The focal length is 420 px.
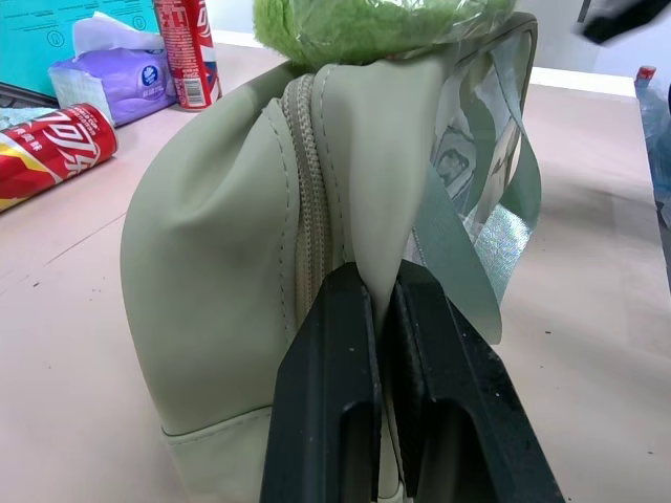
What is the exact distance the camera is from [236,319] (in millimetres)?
101

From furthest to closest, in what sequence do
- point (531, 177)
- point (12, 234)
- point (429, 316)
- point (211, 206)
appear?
1. point (12, 234)
2. point (531, 177)
3. point (211, 206)
4. point (429, 316)

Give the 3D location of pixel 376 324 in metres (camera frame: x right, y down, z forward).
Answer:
(0.008, 0.014, 0.081)

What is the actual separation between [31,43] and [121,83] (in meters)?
0.128

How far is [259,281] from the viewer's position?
3.94 inches

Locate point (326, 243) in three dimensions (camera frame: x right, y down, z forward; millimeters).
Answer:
(-2, -2, 99)

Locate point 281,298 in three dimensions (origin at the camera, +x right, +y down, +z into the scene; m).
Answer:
(-0.013, 0.012, 0.102)

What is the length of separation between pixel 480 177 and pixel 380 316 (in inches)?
4.88

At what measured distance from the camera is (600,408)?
0.197 meters

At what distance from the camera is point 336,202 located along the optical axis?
9.5cm

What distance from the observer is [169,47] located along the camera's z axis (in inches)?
17.72

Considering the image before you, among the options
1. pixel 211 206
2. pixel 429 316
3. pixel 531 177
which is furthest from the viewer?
pixel 531 177

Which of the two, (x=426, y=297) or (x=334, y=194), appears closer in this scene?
(x=426, y=297)

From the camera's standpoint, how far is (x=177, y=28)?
0.438 metres

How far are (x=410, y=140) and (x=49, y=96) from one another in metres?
0.555

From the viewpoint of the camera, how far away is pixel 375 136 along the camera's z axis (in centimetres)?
8.4

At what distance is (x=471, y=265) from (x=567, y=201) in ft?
0.927

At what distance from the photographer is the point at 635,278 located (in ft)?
0.880

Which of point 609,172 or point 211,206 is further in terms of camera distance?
point 609,172

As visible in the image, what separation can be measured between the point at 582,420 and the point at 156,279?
0.651 ft

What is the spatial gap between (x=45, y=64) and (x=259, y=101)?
517 millimetres

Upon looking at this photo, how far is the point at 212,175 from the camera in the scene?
99 mm

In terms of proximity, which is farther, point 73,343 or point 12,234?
point 12,234
